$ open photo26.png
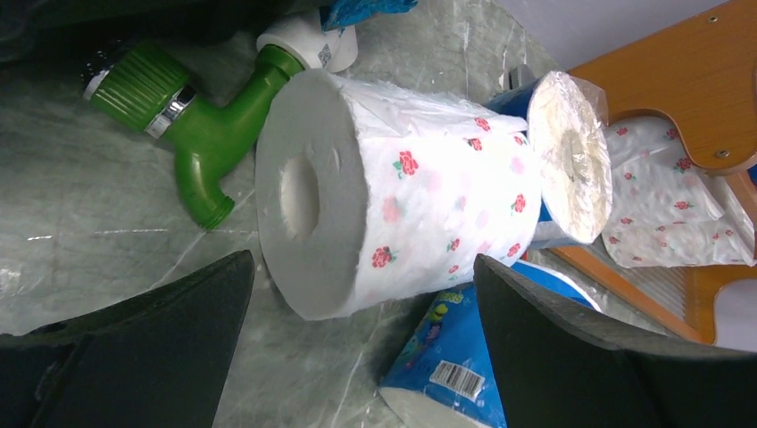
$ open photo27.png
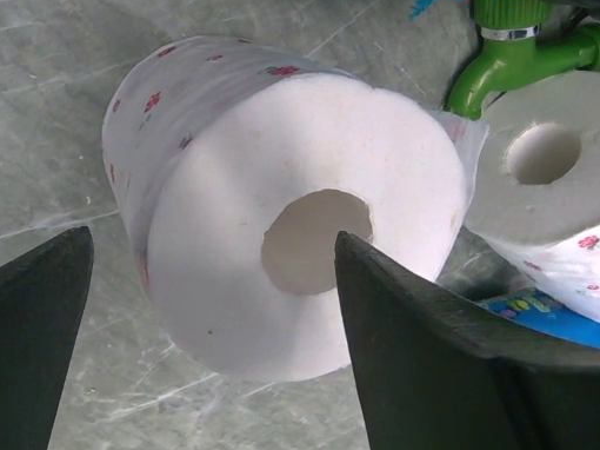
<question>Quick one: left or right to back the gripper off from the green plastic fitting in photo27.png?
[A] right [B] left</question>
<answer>[B]</answer>
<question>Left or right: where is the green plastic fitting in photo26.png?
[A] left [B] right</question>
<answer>[A]</answer>
